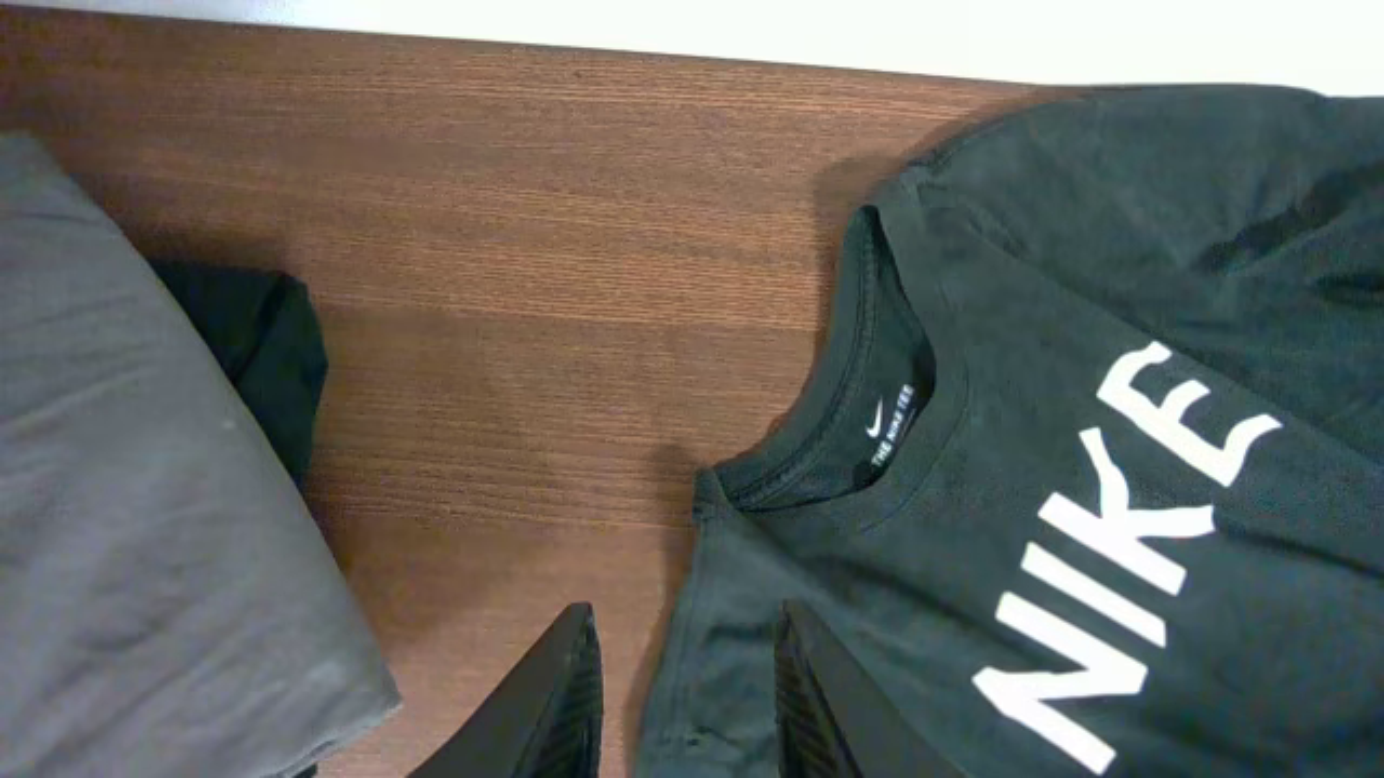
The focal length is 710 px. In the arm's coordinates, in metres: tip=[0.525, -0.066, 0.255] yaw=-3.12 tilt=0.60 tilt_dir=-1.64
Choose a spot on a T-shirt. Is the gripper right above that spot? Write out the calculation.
T-shirt: at (1060, 493)
Going straight down, the gripper lands at: (659, 528)
Gap right in the picture ≈ 0.206 m
Gap up in the picture ≈ 0.018 m
Picture right, in the arm's axes = (cos(yaw), sin(yaw)) = (cos(-3.12), sin(-3.12)) = (-1.000, -0.022)
Picture up, in the arm's axes = (-sin(yaw), cos(yaw)) = (0.022, -1.000)
Move = gap right × picture right + gap up × picture up = 0.206 × (-1.000, -0.022) + 0.018 × (0.022, -1.000) = (-0.206, -0.023) m
Goal = tip + move = (0.525, -0.066) + (-0.206, -0.023) = (0.319, -0.089) m
Distance to move = √((-0.206)² + (-0.023)²) = 0.207 m
Lined up (within 0.02 m)? 0.207 ≥ 0.02, so no
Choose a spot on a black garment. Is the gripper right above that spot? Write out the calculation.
Black garment: at (247, 305)
Going straight down, the gripper lands at: (659, 528)
Gap right in the picture ≈ -0.183 m
Gap up in the picture ≈ 0.098 m
Picture right, in the arm's axes = (cos(yaw), sin(yaw)) = (cos(-3.12), sin(-3.12)) = (-1.000, -0.022)
Picture up, in the arm's axes = (-sin(yaw), cos(yaw)) = (0.022, -1.000)
Move = gap right × picture right + gap up × picture up = -0.183 × (-1.000, -0.022) + 0.098 × (0.022, -1.000) = (0.185, -0.094) m
Goal = tip + move = (0.525, -0.066) + (0.185, -0.094) = (0.710, -0.160) m
Distance to move = √(0.185² + (-0.094)²) = 0.208 m
Lined up (within 0.02 m)? 0.208 ≥ 0.02, so no
